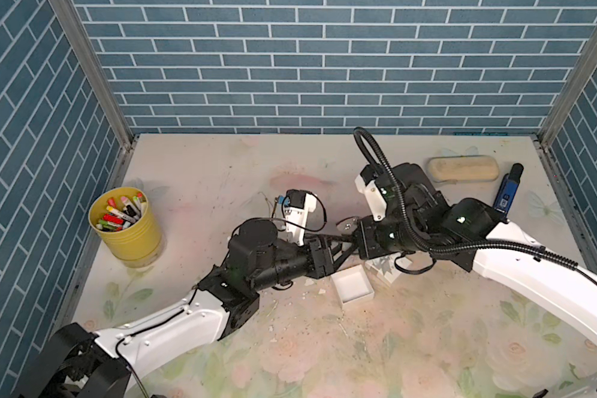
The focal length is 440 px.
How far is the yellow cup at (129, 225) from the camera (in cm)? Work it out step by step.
Opposite edges: (101, 189), (157, 261)
True size ≈ 19.3 cm
Size in the image = √((157 − 101)² + (261 − 189)²) = 91 px
Depth = focal length × true size / size in the image = 440 × 19.3 / 91 = 93.3 cm
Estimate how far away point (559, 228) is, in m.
1.07
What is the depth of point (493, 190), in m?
1.13
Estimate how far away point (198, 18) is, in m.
1.00
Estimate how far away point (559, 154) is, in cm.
122.7
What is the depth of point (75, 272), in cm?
102.0
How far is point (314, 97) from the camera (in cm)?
116.6
